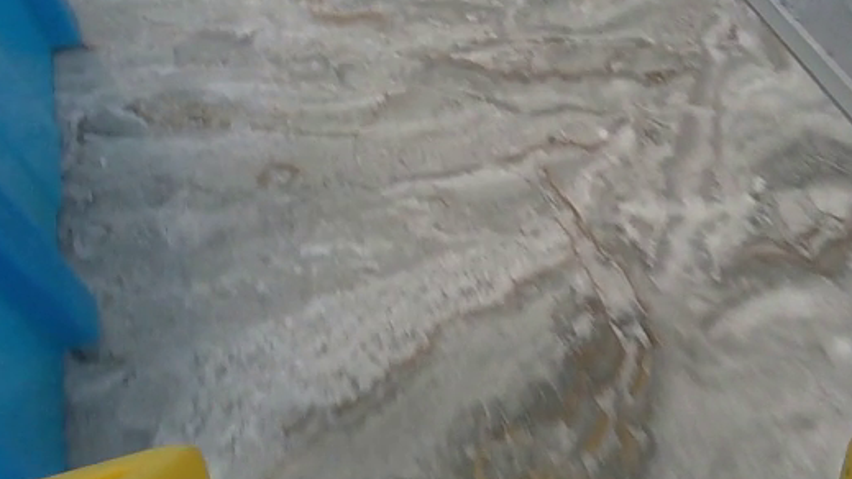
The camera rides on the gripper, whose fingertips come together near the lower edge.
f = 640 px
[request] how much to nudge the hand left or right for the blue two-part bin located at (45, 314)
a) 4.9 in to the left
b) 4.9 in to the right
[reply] a
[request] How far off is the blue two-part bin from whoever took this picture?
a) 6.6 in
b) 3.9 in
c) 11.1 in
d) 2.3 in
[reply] a
